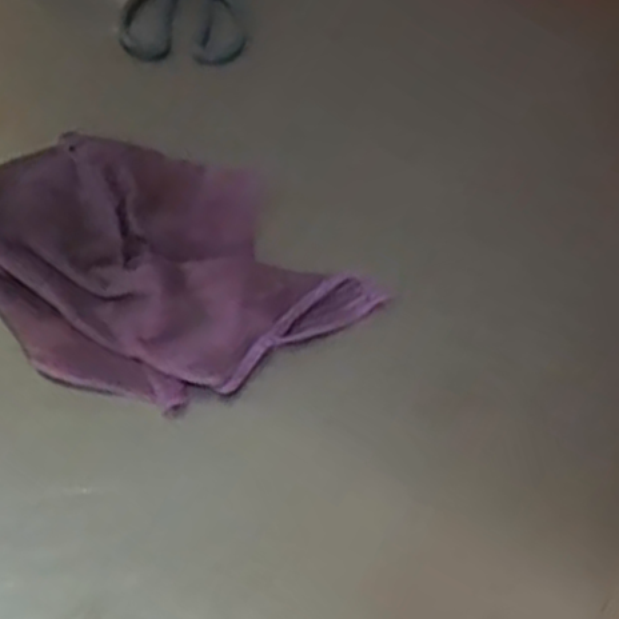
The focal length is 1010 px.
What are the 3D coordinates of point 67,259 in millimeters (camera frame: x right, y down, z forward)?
(-175, -36, 718)

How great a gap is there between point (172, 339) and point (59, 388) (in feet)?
0.28

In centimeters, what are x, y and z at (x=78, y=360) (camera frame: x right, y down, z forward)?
(-16.3, 3.6, 69.7)

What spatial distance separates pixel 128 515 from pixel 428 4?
93.6 centimetres

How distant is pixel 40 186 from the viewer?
2.443 feet

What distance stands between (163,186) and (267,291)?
114 millimetres

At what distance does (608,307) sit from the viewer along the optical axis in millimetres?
1748

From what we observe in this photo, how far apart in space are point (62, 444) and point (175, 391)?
8.6 cm

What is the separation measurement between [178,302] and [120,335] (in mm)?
48

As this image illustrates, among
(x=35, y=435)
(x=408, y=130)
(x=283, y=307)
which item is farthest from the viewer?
(x=408, y=130)

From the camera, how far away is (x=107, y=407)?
2.241 ft

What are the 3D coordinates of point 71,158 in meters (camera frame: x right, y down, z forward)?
(-0.177, -0.112, 0.741)

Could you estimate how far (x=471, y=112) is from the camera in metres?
1.48

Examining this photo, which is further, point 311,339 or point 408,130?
point 408,130

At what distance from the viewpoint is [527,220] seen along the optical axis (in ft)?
5.41

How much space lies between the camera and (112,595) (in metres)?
0.62

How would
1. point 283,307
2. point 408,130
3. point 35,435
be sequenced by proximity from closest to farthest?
point 35,435
point 283,307
point 408,130

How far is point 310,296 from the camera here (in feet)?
2.43

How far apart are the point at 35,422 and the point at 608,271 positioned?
4.152 ft

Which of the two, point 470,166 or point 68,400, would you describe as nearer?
point 68,400

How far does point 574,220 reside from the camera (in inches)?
65.44

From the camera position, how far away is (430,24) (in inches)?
54.94
